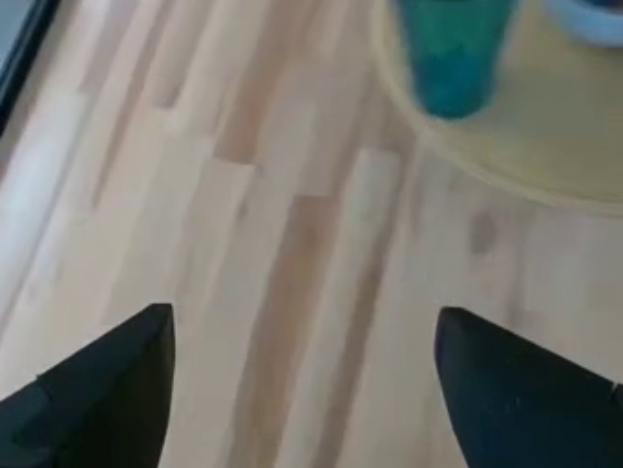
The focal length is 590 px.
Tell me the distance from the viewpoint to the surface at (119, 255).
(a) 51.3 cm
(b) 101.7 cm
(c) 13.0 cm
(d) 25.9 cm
(a) 51.3 cm

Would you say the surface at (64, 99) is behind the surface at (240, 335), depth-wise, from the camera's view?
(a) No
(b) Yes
(b) Yes

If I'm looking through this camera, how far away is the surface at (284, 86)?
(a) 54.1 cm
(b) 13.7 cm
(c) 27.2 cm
(a) 54.1 cm

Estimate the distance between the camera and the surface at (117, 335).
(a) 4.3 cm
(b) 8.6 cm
(b) 8.6 cm

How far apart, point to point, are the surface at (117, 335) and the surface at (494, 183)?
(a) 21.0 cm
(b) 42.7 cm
(b) 42.7 cm

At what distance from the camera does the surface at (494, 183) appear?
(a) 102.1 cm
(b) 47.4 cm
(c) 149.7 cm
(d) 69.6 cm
(b) 47.4 cm

